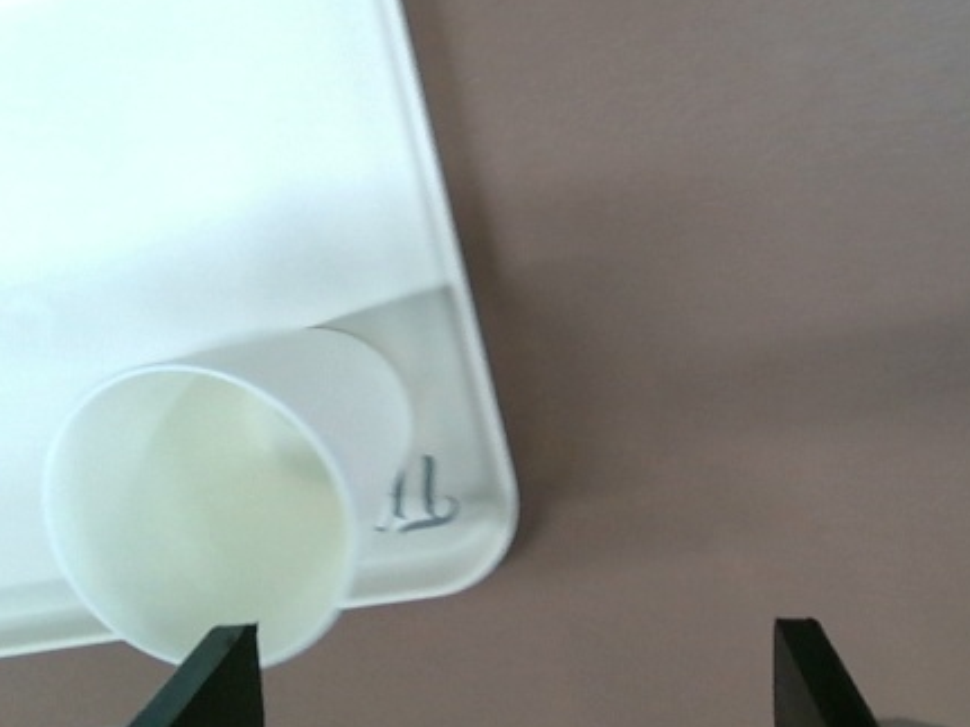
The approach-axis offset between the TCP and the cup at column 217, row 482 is 9.4 cm.
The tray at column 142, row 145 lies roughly 19.5 cm from the fingertips.
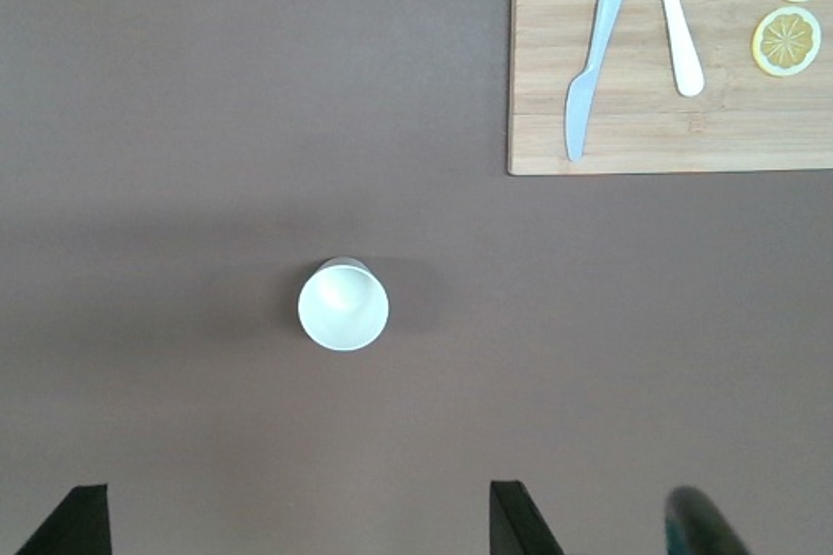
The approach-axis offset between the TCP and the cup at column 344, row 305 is 40.7 cm.
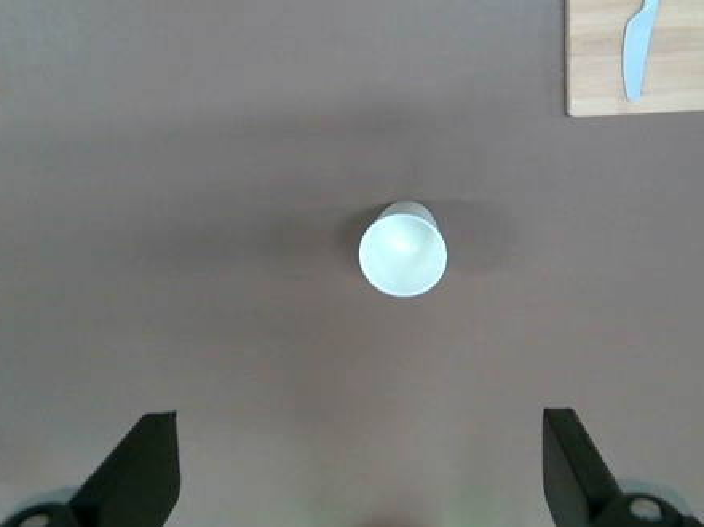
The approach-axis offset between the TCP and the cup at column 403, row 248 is 39.7 cm.
